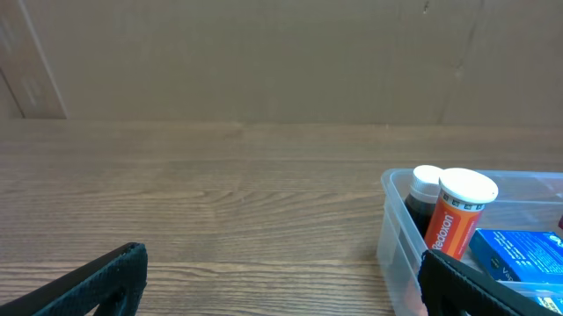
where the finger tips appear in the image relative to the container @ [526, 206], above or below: below
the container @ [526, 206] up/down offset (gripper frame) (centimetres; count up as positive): -9.9
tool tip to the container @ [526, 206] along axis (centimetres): 16.8
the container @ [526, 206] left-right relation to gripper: right
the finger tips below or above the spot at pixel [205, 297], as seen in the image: above
